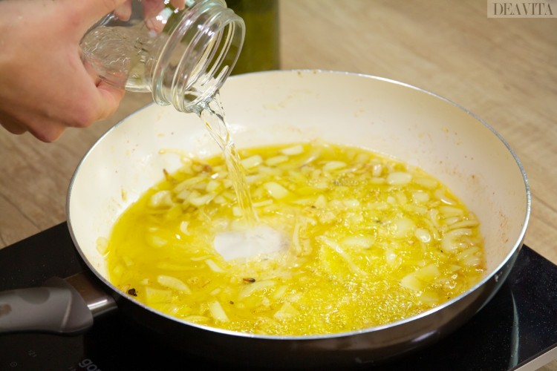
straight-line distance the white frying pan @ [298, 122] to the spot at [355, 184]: 0.071 m
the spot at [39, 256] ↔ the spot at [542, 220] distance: 0.297 m
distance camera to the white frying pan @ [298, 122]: 0.657 m
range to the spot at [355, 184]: 0.610 m
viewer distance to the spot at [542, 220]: 0.604 m
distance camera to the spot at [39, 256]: 0.560 m
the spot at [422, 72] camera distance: 0.741 m
